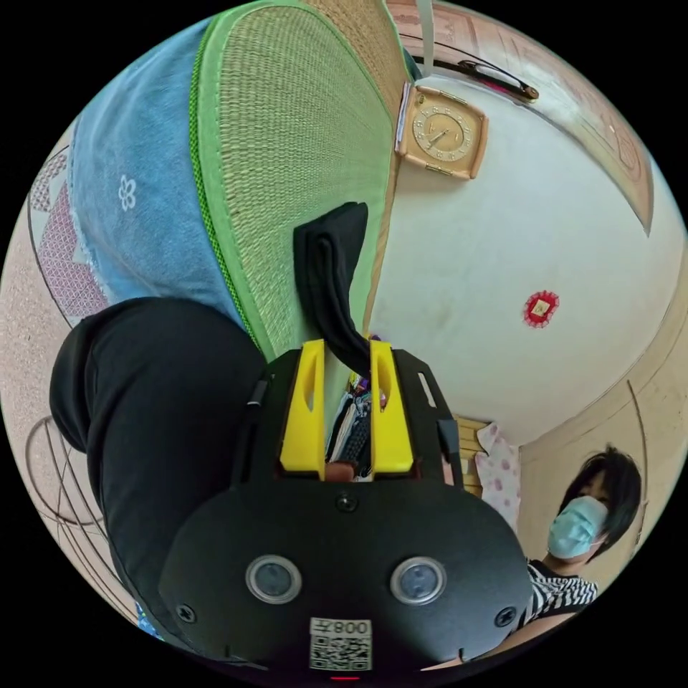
Input: How far is pixel (x=239, y=325) from where the picture was taken? Answer in a sentence.
Output: Measured from the camera, pixel (x=239, y=325) is 16.0 centimetres away.
Input: Tell me how far into the scene pixel (x=297, y=234) sits, measured from the camera. Answer in a sentence.
Output: Seen from the camera, pixel (x=297, y=234) lies at a depth of 19.2 centimetres.
Input: Pixel (x=239, y=337) or pixel (x=307, y=225): which one is nearer the camera? Answer in a sentence.
Output: Comparing pixel (x=239, y=337) and pixel (x=307, y=225), the smaller distance from the camera belongs to pixel (x=239, y=337).
Input: Distance between pixel (x=297, y=234) and pixel (x=308, y=221) please
Answer in a sentence.
Output: As the crow flies, pixel (x=297, y=234) to pixel (x=308, y=221) is 3.6 centimetres.
Input: Can you measure pixel (x=307, y=225) to pixel (x=239, y=337)? Answer in a sentence.
Output: The distance from pixel (x=307, y=225) to pixel (x=239, y=337) is 14.7 centimetres.
